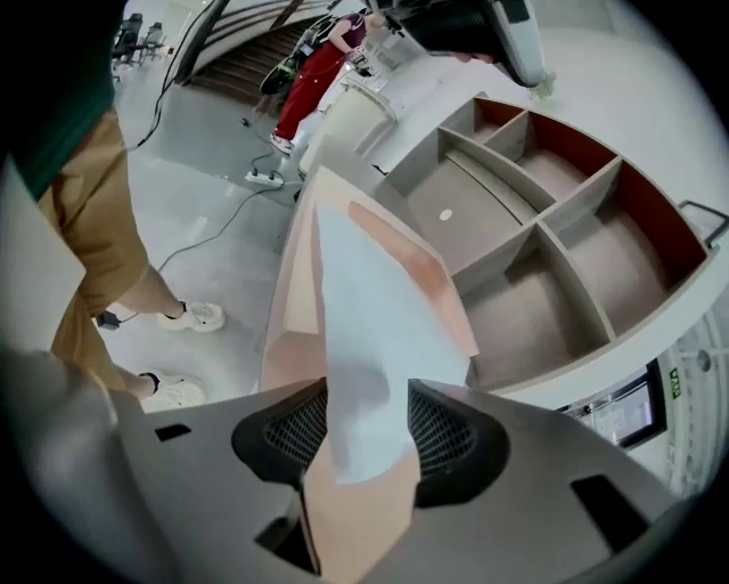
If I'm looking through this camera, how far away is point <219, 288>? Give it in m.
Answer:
around 0.722 meters
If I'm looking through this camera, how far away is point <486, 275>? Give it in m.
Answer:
around 0.386 meters
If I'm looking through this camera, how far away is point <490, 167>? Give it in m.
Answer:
around 0.400 meters
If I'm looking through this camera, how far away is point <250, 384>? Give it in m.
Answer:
around 0.640 meters
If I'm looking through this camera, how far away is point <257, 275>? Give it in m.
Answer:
around 0.894 meters
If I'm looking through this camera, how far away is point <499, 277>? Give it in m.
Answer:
around 0.384 meters
